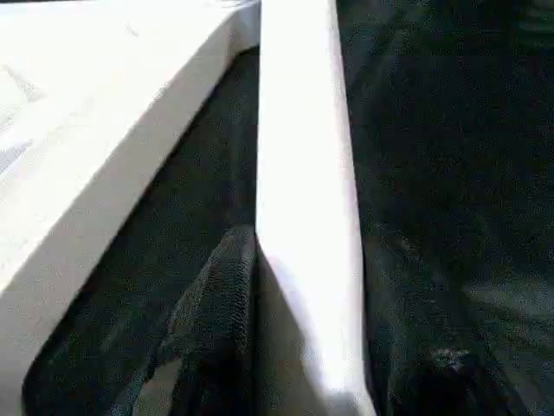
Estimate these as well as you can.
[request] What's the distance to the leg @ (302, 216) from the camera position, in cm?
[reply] 9.5 centimeters.
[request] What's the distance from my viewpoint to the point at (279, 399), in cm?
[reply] 8.1 centimeters.
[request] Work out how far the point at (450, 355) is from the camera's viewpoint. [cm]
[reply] 6.1 centimeters.
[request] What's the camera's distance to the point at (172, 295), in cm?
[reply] 16.5 centimeters.
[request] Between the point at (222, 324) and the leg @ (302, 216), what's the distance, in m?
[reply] 0.038 meters.
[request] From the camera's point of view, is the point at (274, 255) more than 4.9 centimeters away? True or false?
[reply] True.
